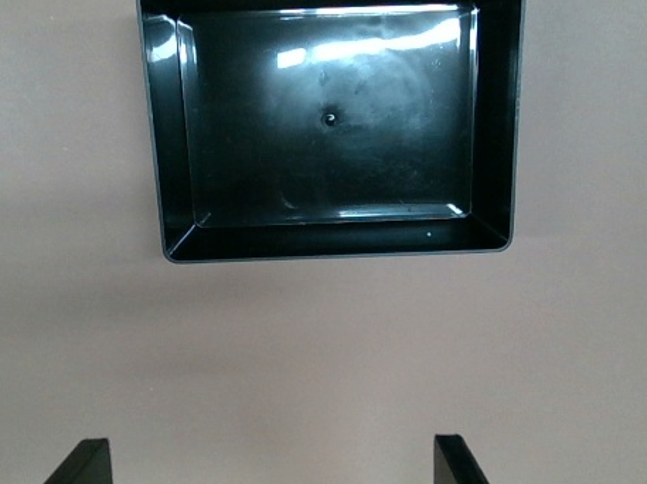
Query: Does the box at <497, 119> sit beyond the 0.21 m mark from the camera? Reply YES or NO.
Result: YES.
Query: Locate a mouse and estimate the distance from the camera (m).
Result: The camera can't see the mouse from here.
